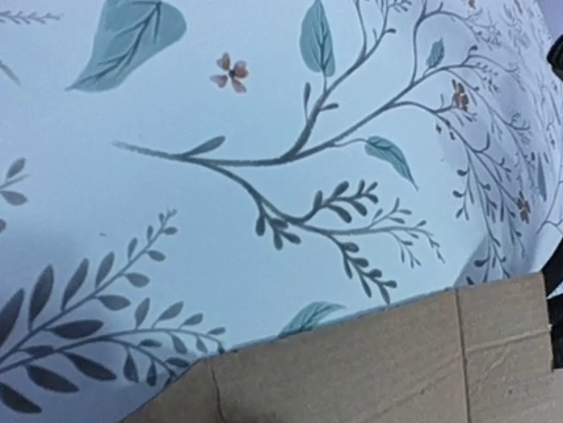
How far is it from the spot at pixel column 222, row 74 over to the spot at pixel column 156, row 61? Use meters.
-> 0.017 meters
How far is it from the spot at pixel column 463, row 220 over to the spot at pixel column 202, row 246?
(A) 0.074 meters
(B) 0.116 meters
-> B
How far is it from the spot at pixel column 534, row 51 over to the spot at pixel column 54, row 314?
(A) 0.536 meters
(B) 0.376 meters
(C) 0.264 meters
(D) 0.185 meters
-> B
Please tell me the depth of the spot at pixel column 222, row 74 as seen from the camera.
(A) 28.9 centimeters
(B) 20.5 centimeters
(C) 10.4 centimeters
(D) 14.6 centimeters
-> C
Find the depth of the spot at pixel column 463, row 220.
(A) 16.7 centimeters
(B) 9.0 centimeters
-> A
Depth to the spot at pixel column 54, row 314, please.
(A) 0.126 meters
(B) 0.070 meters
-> B
